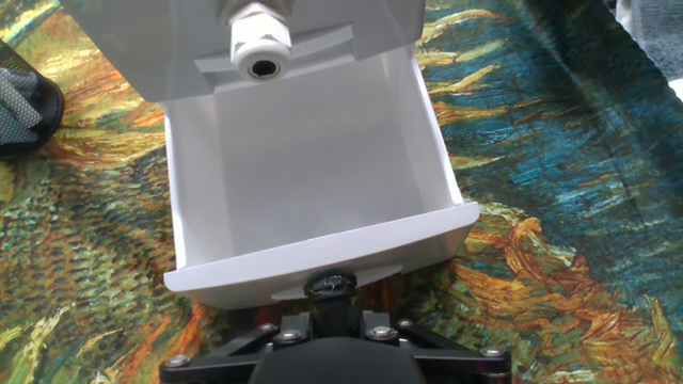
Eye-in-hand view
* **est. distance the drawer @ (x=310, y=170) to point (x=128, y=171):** 14 centimeters
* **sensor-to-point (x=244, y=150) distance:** 36 centimeters
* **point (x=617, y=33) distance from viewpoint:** 33 centimeters
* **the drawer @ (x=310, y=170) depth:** 35 centimeters
